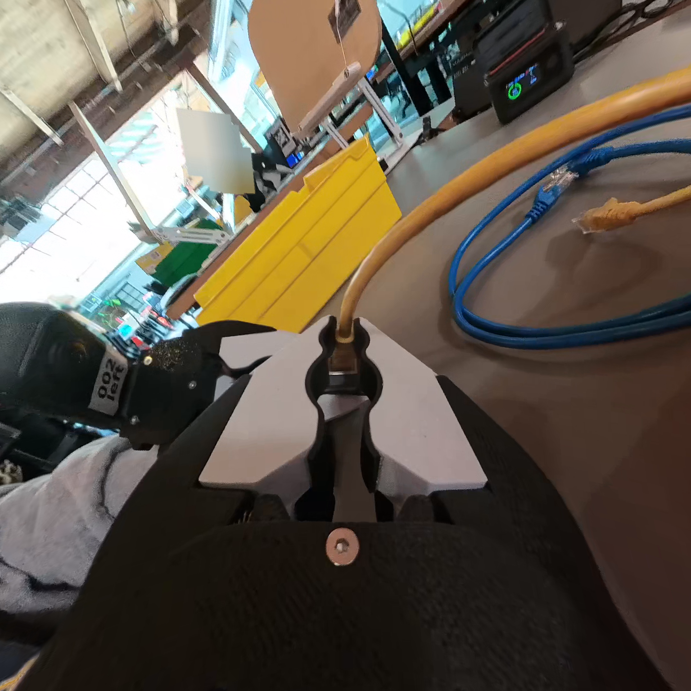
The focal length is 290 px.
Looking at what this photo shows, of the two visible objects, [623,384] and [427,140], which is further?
[427,140]

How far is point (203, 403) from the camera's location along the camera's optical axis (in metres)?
0.19

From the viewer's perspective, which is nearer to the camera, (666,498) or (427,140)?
(666,498)

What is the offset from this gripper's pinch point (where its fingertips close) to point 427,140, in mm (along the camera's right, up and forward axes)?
(152, 369, 387)

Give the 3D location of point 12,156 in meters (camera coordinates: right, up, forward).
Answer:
(-5.002, 2.838, 4.358)

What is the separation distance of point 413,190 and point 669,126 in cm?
27.7

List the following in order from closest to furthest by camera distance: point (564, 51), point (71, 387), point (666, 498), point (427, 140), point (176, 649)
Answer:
point (176, 649) → point (666, 498) → point (71, 387) → point (564, 51) → point (427, 140)

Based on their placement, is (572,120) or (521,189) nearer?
(572,120)

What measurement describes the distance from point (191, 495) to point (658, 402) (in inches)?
6.13

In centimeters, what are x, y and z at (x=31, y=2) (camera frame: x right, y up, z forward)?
(-327.7, 357.3, 302.2)

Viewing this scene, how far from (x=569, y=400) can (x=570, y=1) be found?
0.55 meters

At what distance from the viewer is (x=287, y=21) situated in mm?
552

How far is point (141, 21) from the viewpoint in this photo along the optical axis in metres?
4.40

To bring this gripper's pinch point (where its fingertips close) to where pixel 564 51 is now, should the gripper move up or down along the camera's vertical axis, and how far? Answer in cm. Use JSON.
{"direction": "up", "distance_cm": 28.9}

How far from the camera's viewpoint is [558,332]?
14.2 centimetres

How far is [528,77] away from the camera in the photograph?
1.043ft

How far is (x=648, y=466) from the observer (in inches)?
3.89

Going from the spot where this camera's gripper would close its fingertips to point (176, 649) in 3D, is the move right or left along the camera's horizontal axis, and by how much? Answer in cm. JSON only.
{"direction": "left", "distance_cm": 2.3}

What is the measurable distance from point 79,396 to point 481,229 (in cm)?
28.4

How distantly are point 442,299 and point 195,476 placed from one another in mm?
205

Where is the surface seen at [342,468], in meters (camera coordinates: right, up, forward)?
(-0.002, -0.079, 0.186)

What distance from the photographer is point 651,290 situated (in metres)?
0.13

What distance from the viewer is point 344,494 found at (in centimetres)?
17.2

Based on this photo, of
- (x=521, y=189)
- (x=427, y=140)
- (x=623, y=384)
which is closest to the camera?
(x=623, y=384)

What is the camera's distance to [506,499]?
6.1cm

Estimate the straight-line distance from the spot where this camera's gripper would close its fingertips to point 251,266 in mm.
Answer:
196
